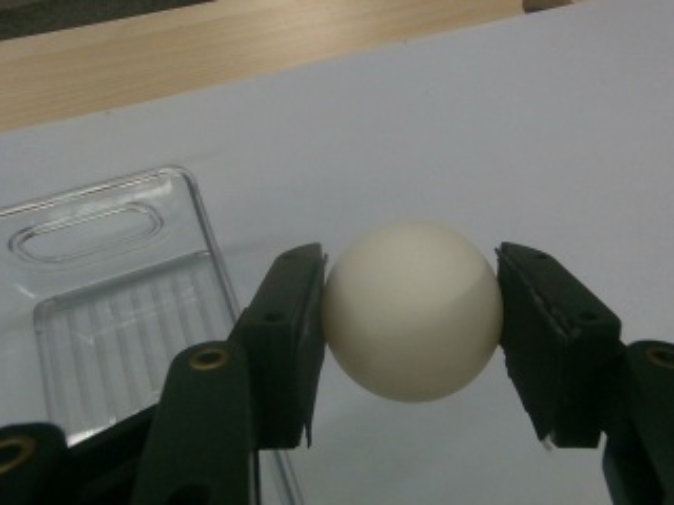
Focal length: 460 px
the white ball distance from lens (cm): 8.4
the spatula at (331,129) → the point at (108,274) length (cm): Not in the image.
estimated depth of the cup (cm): No cup in this image.
the point at (161,322) range from camera (cm): 23.4
